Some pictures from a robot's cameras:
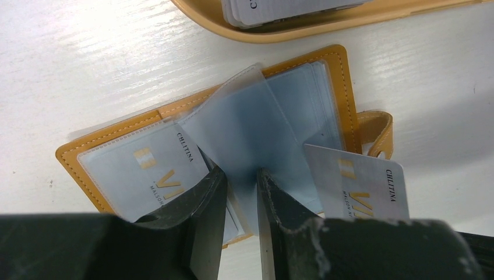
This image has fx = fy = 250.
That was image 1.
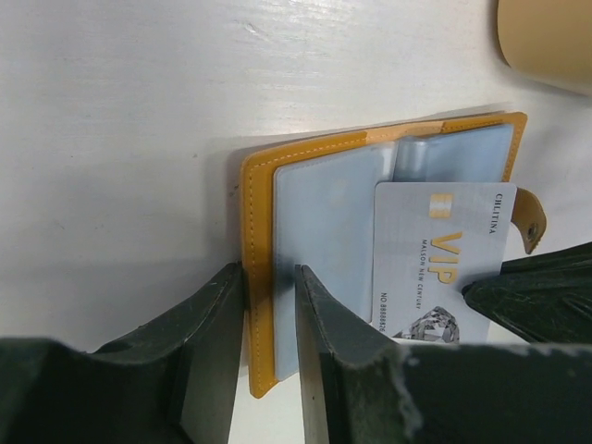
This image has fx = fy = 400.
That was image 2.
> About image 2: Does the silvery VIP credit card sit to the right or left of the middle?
right
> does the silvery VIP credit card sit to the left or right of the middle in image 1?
right
